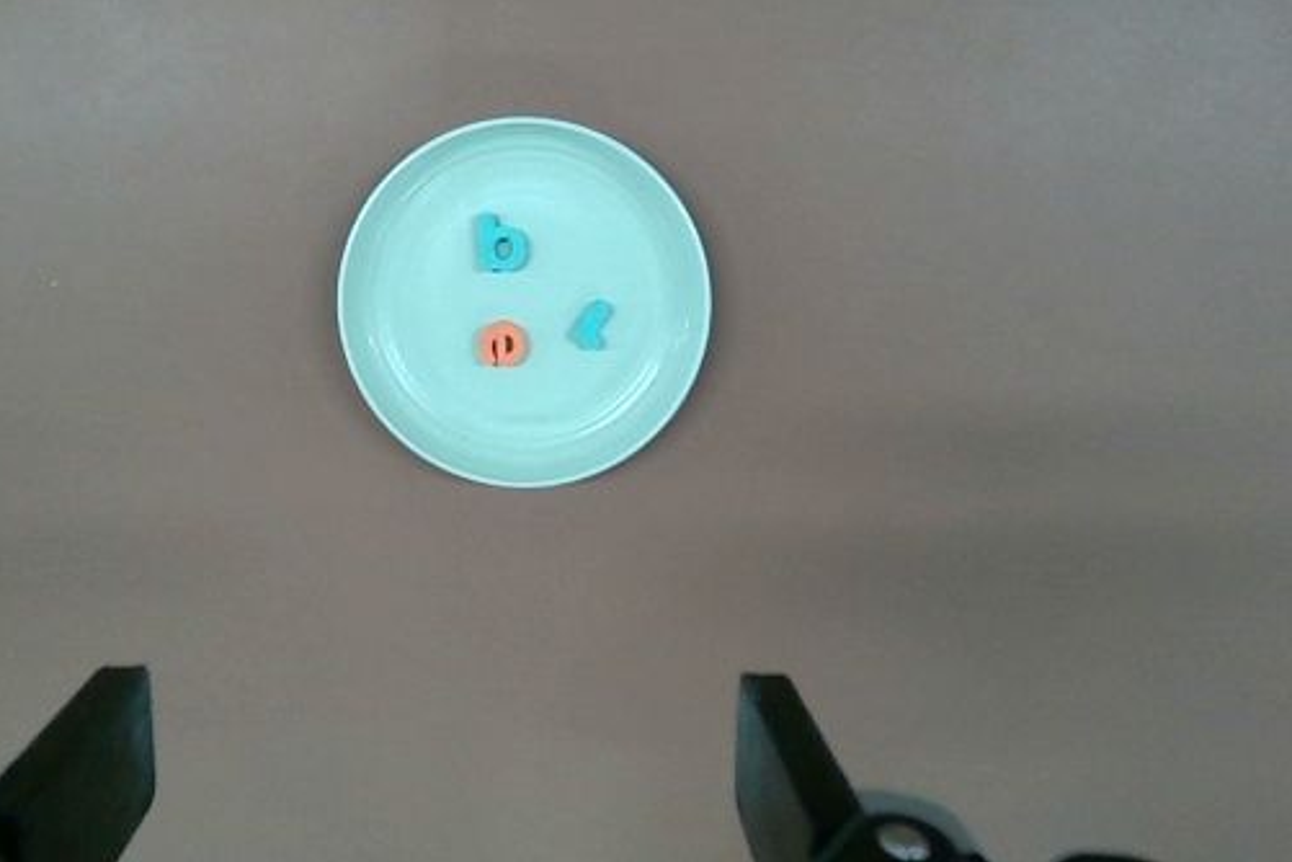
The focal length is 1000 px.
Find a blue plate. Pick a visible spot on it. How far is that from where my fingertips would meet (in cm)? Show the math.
Where the fingertips would meet: pixel (453, 695), depth ≈ 16.4 cm
Blue plate: pixel (527, 223), depth ≈ 54.4 cm
Ahead = object depth - fingertip depth = 54.4 - 16.4 = 38.0 cm
Right of the fingertips ≈ 1.5 cm
Down from the fingertips ≈ -11.9 cm
Distance = √(ahead² + right² + down²) = √(38.0² + 1.5² + (-11.9)²) = 39.8 cm
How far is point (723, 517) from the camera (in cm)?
56.3
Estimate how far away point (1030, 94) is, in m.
0.524
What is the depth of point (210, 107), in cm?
55.1
